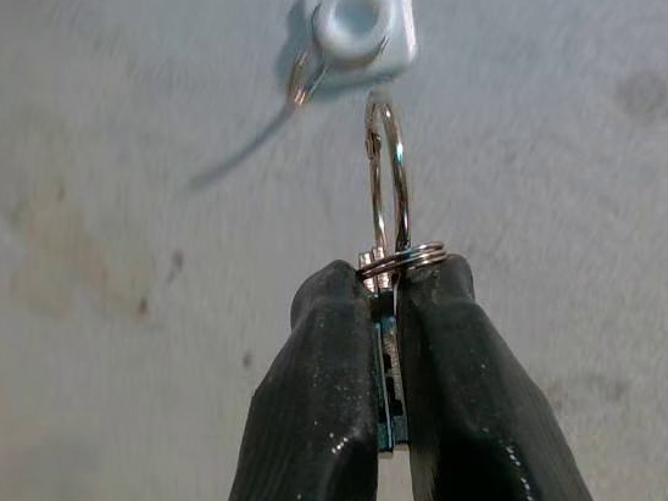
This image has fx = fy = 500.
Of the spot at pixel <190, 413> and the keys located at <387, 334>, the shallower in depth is the keys located at <387, 334>.
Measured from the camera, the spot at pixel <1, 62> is 10.4 in away.
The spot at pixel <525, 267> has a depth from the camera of 7.6 in.
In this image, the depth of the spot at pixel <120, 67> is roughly 9.6 in.
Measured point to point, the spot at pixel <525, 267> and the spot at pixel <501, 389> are 5.7 in apart.
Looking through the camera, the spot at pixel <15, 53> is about 10.4 in away.
